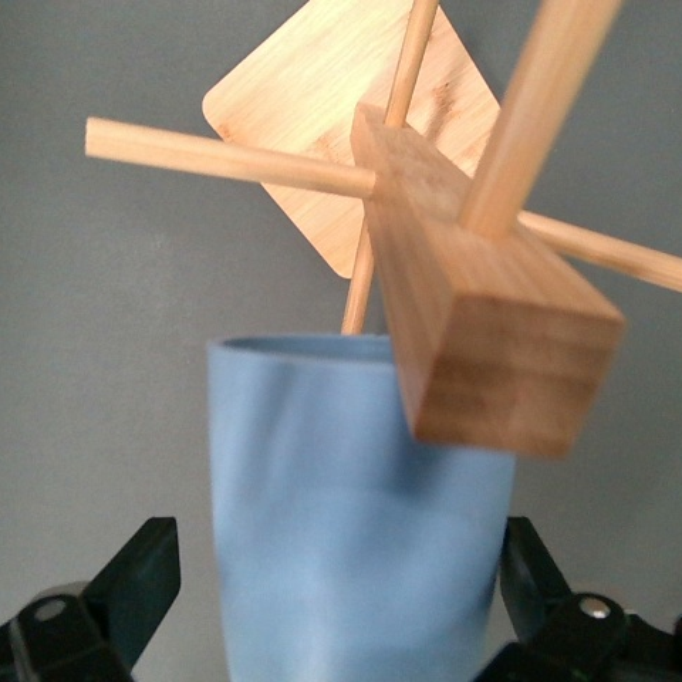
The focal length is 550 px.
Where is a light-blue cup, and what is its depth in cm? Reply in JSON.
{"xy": [358, 533], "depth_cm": 12.2}
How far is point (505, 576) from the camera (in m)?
0.142
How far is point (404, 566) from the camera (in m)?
0.124
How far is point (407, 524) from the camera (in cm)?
12.2
